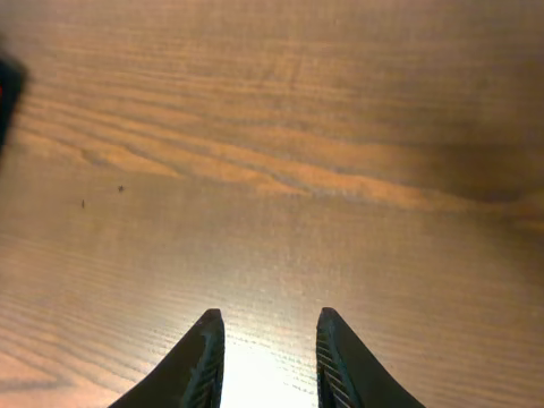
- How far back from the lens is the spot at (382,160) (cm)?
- Approximately 27.2 cm.
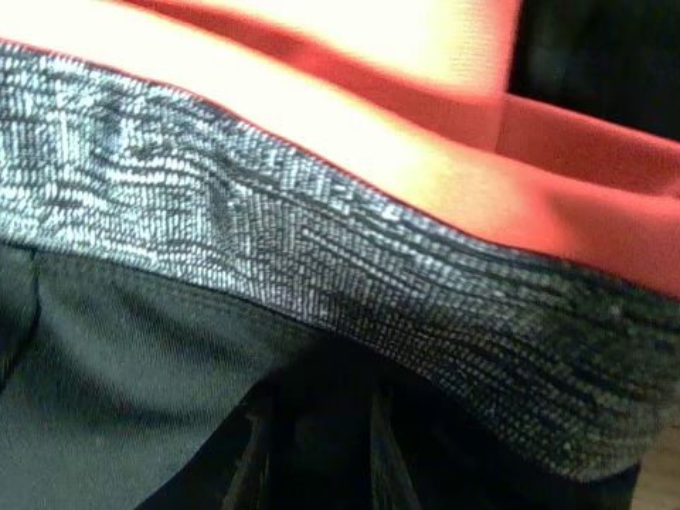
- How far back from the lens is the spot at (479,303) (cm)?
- Approximately 8.2 cm.
